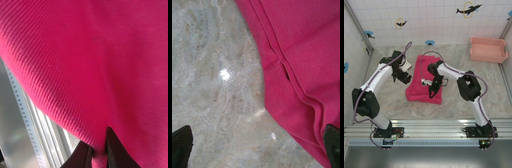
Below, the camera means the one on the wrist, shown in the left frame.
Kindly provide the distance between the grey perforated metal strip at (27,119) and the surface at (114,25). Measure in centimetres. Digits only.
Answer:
31
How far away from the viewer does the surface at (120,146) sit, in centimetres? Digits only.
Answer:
6
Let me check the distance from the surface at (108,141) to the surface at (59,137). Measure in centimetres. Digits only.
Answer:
20
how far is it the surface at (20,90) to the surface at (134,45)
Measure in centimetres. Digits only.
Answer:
28
